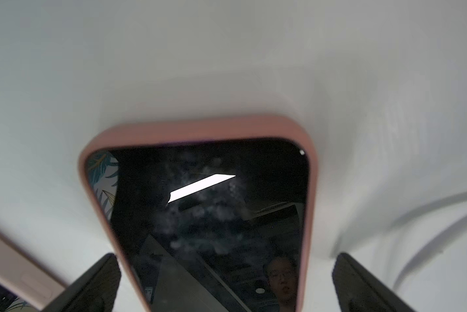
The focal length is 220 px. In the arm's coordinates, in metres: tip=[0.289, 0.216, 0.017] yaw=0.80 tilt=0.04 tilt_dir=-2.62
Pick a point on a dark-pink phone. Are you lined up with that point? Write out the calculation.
Dark-pink phone: at (208, 217)
Spot straight below the gripper: (226, 264)
Offset right in the image ≈ -0.007 m
Offset up in the image ≈ 0.027 m
Image right, in the arm's axes = (cos(yaw), sin(yaw)) = (cos(0.80), sin(0.80)) = (0.697, 0.717)
Image up, in the arm's axes = (-sin(yaw), cos(yaw)) = (-0.717, 0.697)
Move = offset right · image right + offset up · image up = -0.007 · (0.697, 0.717) + 0.027 · (-0.717, 0.697) = (-0.024, 0.014) m
Goal = tip + move = (0.289, 0.216) + (-0.024, 0.014) = (0.265, 0.230) m
Length of the move = √((-0.024)² + 0.014²) = 0.028 m
Lined up (within 0.02 m)? 0.028 ≥ 0.02, so no
